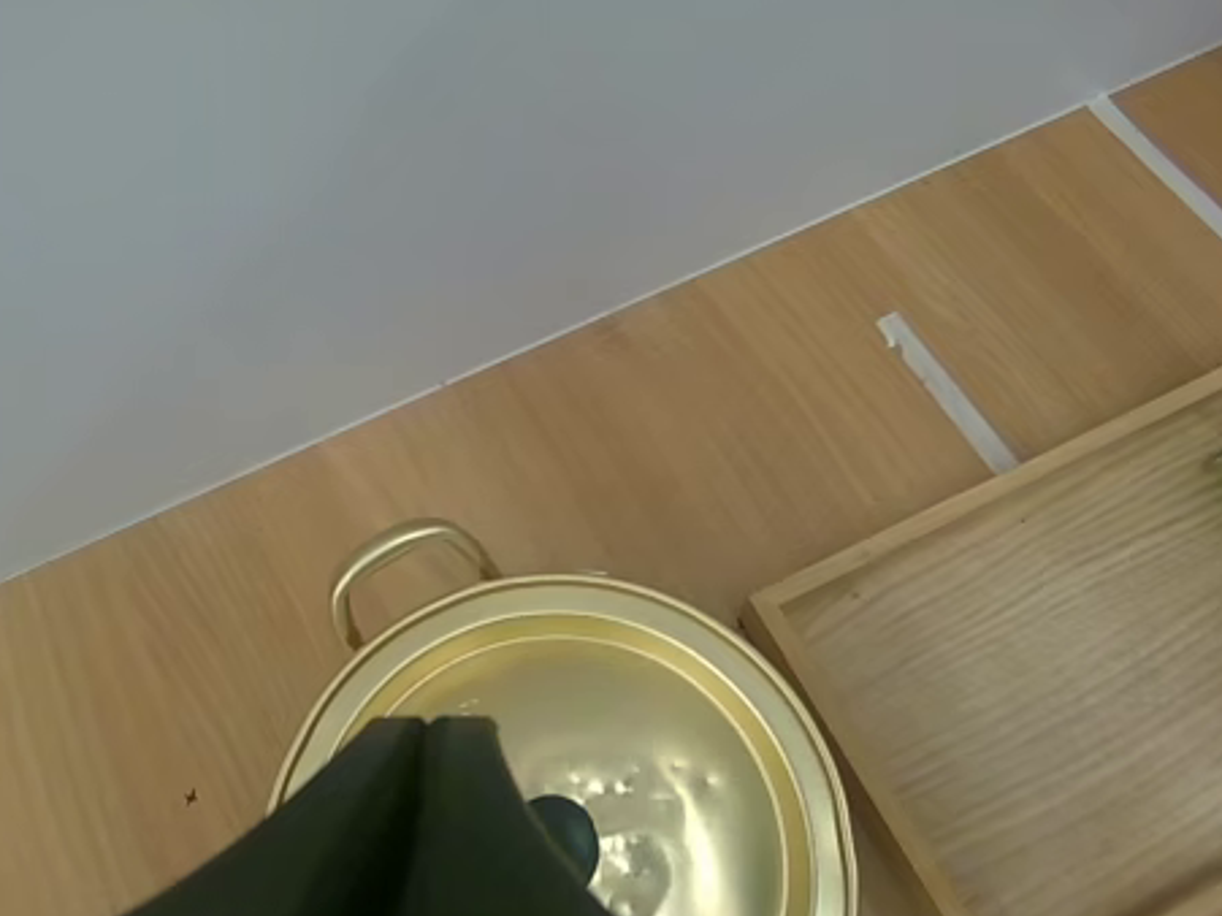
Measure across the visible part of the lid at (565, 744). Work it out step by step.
Real span ≈ 16.4 cm
Edge pixels: (350, 643), (852, 879)
Span in pixels = √((852 - 350)² + (879 - 643)²) = 555 px
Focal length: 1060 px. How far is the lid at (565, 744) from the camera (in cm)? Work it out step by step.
Depth = focal length × real span / span in pixels = 1060 × 16.4 / 555 = 31.3 cm
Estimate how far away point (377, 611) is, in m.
0.415
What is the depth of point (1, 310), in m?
0.303
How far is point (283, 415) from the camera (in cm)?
41.9
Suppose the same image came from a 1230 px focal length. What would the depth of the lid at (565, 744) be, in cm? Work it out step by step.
Depth = focal length × real span / span in pixels = 1230 × 16.4 / 555 = 36.3 cm
